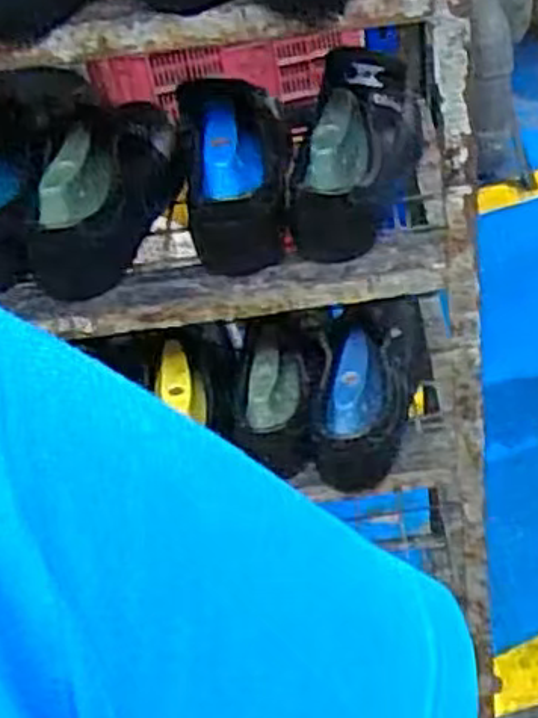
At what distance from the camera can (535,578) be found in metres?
1.69

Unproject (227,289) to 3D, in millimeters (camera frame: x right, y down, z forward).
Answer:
(-33, -58, 788)

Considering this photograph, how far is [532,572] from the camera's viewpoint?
5.562 feet

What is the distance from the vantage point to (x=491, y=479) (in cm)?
181.2

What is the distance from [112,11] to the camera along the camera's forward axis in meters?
0.64

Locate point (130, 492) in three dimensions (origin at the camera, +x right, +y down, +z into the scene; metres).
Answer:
(-0.029, 0.028, 0.217)

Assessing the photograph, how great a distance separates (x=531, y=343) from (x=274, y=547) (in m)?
1.83

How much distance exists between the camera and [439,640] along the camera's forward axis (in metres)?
0.34

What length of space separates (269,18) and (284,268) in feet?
0.73

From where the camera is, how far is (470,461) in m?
0.90

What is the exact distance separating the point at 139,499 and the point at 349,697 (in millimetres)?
106

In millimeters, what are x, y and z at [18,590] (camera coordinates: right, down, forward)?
(-42, 39, 177)

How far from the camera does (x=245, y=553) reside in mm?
254

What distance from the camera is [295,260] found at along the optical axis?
0.78 metres

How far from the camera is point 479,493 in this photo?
3.044ft

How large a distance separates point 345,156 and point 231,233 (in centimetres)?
11.0
